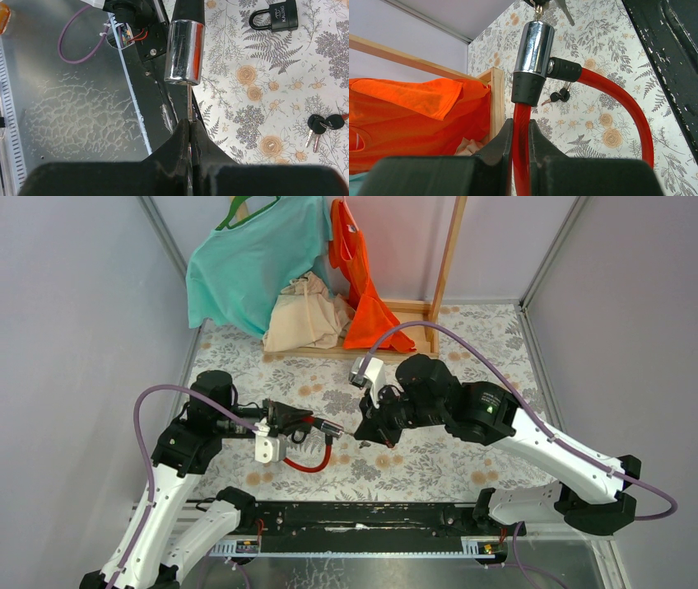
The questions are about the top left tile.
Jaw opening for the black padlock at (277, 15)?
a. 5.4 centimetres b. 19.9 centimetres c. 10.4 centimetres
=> a
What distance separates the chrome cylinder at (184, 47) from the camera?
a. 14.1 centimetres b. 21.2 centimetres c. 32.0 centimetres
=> a
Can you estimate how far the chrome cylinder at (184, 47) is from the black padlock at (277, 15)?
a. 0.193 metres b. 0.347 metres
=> b
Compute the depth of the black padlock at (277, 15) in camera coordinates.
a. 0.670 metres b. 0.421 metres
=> b
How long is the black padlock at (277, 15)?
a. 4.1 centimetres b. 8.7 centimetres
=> b
